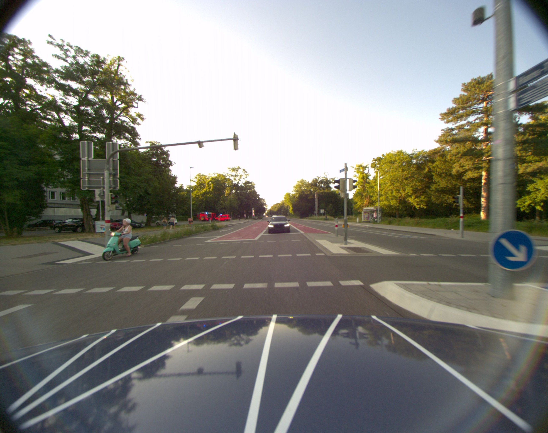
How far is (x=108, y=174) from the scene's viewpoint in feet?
33.4

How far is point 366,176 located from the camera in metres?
67.3

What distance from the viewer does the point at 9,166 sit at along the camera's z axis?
13.8m

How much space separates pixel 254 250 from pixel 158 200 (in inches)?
891

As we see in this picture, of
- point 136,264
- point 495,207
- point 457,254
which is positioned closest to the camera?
point 136,264

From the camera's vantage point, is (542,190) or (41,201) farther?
(542,190)

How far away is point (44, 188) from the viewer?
1793cm

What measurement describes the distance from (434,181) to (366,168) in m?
19.7

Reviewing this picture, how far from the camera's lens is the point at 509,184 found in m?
35.2

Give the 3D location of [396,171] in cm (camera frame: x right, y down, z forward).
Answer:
(2750, -1067, 4350)

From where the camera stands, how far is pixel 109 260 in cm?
778

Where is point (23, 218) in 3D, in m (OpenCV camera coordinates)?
(-21.20, 0.03, 16.26)

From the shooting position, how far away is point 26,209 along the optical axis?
16.1 meters

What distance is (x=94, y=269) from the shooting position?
6.91m

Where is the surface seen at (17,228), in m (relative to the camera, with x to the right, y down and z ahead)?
(-21.58, 0.86, 16.15)

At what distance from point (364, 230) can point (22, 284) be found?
72.7ft

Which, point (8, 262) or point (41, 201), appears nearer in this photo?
point (8, 262)

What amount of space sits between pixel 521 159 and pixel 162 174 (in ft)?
206

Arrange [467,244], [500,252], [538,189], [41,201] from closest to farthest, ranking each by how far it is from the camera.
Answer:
[500,252]
[467,244]
[41,201]
[538,189]

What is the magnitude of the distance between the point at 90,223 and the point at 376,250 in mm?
24587

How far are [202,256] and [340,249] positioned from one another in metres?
6.07

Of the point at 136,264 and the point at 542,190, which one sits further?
the point at 542,190

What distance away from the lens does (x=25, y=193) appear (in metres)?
16.1
